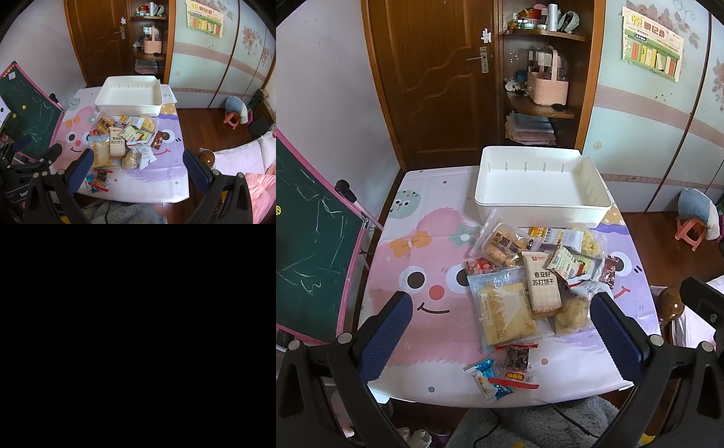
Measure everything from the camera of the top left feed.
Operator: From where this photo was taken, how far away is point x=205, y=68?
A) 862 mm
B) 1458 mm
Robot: A
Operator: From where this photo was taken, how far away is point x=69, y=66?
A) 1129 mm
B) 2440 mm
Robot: A
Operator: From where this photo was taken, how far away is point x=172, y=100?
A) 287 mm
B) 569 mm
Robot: B
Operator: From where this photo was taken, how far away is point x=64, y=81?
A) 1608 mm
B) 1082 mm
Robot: B
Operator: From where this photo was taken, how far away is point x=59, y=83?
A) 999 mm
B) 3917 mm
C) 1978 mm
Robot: A
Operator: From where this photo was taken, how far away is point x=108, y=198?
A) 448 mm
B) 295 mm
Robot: B
